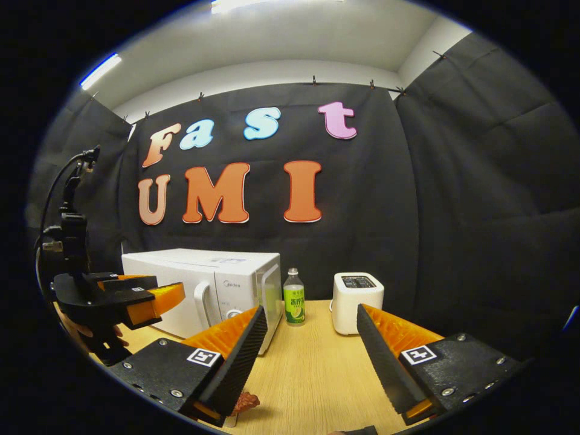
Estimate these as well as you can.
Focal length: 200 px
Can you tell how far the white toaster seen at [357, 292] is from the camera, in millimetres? 399
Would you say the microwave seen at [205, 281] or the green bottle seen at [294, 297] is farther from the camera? green bottle
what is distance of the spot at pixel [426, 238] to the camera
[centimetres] 66.8
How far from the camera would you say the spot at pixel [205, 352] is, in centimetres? 6.6
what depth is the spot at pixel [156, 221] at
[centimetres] 84.0
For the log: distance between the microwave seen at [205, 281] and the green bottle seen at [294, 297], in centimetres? 26.9
